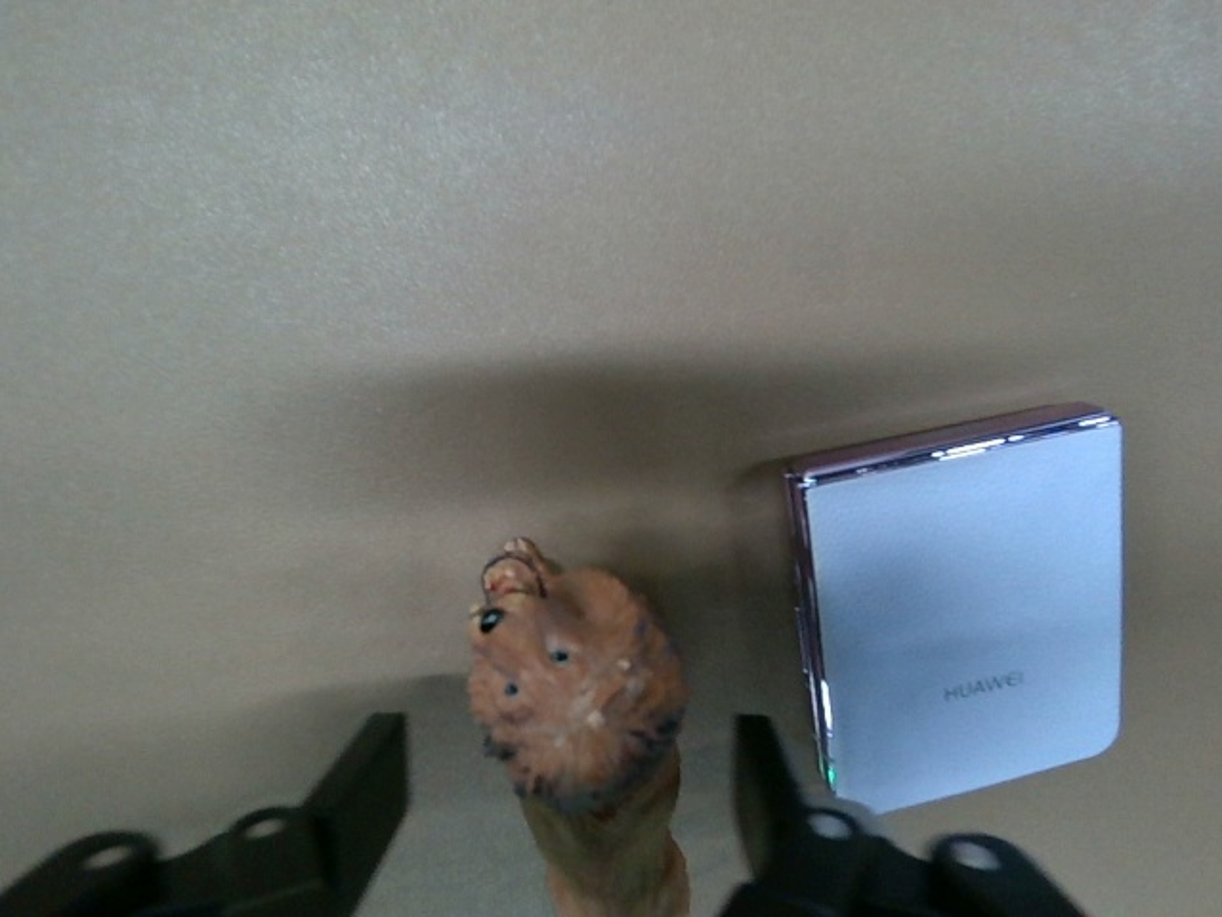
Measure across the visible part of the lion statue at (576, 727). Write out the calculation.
Physical span ≈ 3.0 cm
Edges: (482, 729), (681, 725)
Span in pixels = √((681 - 482)² + (729 - 725)²) = 199 px
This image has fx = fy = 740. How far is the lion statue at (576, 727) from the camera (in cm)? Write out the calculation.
Distance = focal length · physical span / span in pixels = 740 · 3.0 / 199 = 11.2 cm
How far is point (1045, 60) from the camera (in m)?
0.152
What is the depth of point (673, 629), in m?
0.172
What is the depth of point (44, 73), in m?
0.135
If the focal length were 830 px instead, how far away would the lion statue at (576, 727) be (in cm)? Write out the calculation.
Distance = focal length · physical span / span in pixels = 830 · 3.0 / 199 = 12.5 cm
